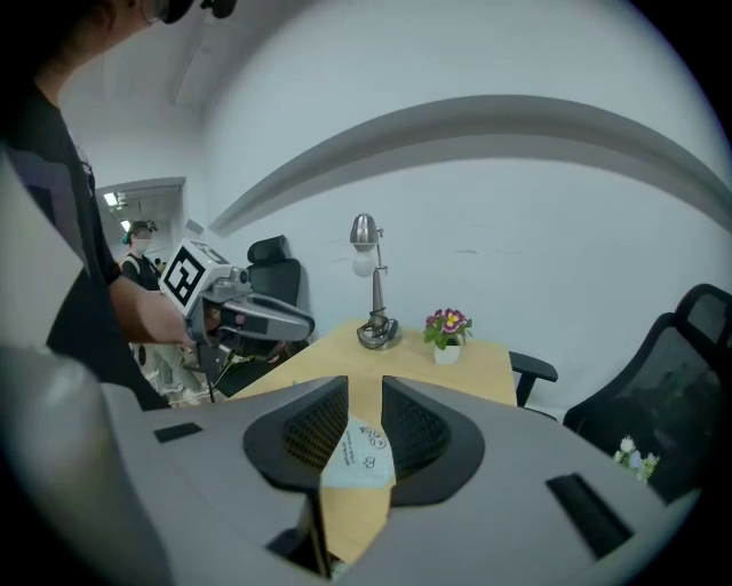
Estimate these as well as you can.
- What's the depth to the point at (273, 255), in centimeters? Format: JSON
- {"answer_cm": 102.8}
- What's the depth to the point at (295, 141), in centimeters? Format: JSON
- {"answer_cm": 62.1}
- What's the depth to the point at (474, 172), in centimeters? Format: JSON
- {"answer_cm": 49.7}
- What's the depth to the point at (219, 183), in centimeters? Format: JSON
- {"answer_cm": 107.1}
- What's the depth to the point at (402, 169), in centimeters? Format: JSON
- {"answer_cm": 61.8}
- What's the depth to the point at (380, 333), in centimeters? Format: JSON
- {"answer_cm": 55.7}
